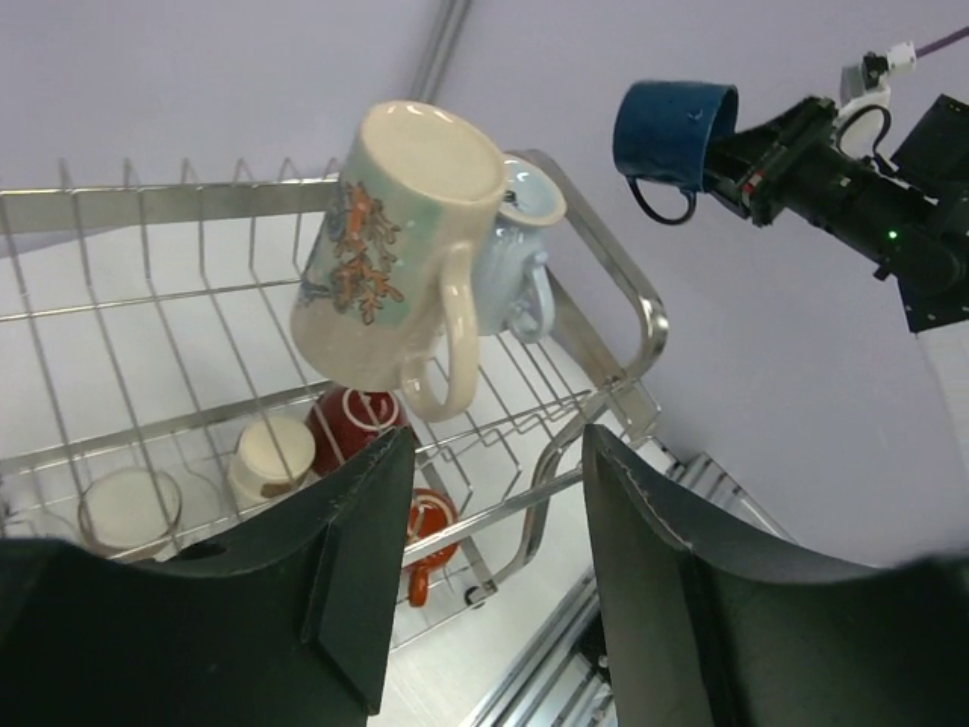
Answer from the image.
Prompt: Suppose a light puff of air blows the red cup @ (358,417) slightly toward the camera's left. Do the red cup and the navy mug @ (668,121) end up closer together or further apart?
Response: further apart

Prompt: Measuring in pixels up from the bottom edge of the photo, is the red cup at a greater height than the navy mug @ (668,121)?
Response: no

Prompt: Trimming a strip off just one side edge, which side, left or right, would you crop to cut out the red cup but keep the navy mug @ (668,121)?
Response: left

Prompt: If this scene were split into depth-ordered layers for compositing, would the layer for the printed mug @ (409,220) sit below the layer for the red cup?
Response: no

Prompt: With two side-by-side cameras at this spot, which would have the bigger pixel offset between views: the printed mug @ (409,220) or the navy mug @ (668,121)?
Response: the printed mug

